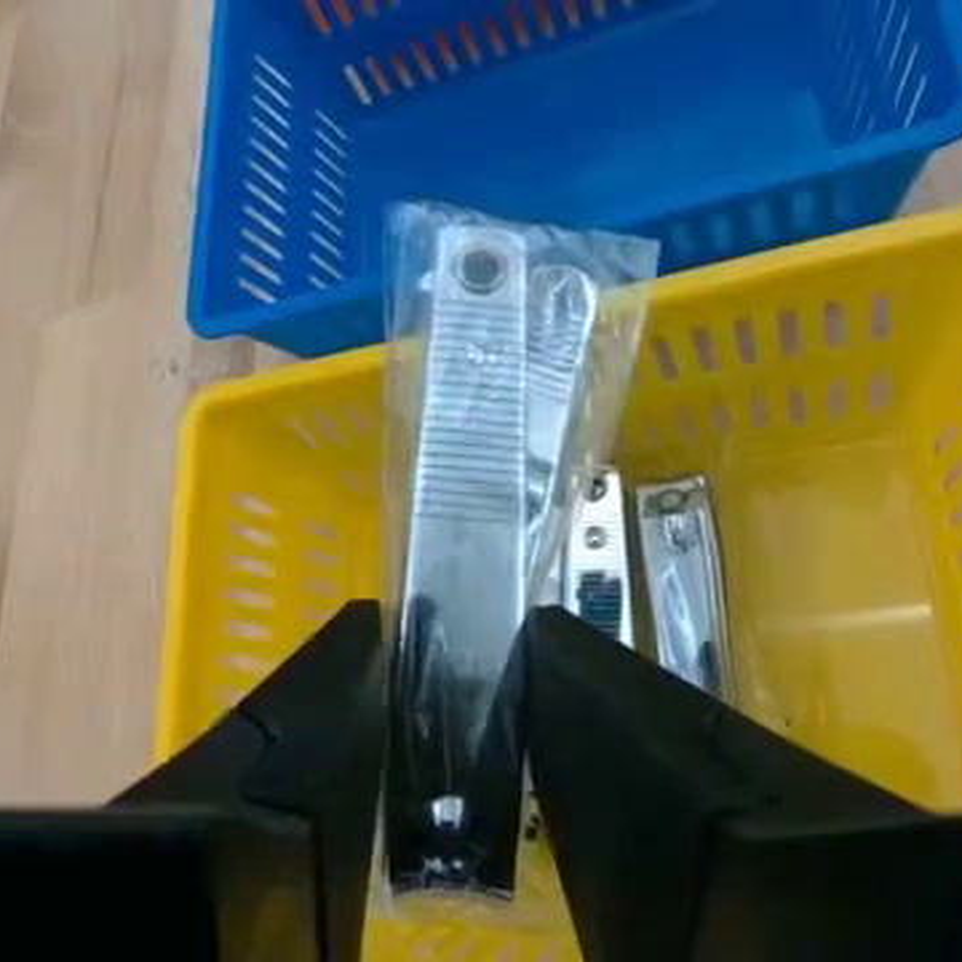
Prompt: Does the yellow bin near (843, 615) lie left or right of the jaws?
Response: right

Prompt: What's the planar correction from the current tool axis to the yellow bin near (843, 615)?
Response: 0.082 m right; 0.025 m down

